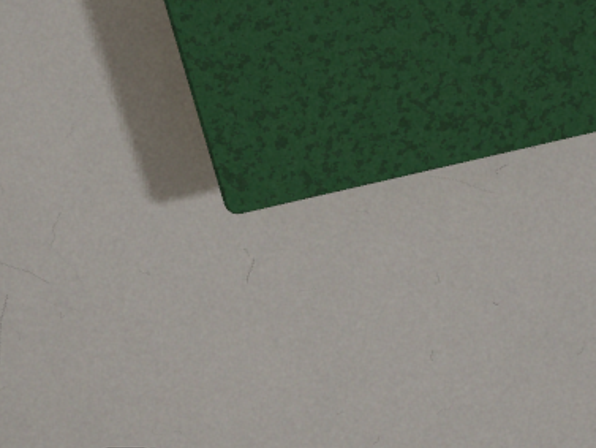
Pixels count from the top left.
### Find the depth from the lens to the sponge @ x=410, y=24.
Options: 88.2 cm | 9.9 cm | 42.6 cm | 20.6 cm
20.6 cm

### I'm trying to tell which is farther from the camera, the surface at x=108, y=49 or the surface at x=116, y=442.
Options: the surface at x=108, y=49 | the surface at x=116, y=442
the surface at x=116, y=442

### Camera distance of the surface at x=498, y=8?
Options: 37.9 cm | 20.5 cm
20.5 cm

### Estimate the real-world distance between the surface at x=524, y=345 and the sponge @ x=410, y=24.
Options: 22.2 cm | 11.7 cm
11.7 cm

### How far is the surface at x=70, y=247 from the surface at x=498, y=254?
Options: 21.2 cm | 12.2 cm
12.2 cm

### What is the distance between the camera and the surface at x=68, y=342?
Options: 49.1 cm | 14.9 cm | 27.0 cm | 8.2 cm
27.0 cm

